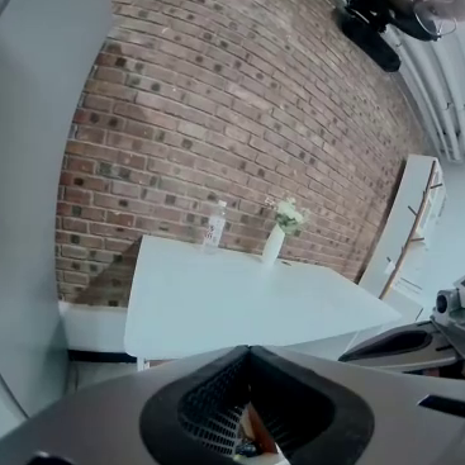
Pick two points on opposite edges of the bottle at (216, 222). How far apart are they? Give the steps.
Real size ≈ 20.0 cm
Edge pixels: (209, 250), (222, 201)
Apparent size = √((222 - 209)² + (250 - 201)²) = 51 px
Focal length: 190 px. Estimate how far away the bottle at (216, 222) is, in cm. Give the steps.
Distance from the camera = focal length × real size / apparent size = 190 × 20.0 / 51 = 74.5 cm
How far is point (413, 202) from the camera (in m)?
1.278
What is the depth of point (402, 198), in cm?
135.7
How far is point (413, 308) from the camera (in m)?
1.156
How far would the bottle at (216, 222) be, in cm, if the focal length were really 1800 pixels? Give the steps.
Distance from the camera = focal length × real size / apparent size = 1800 × 20.0 / 51 = 705.9 cm
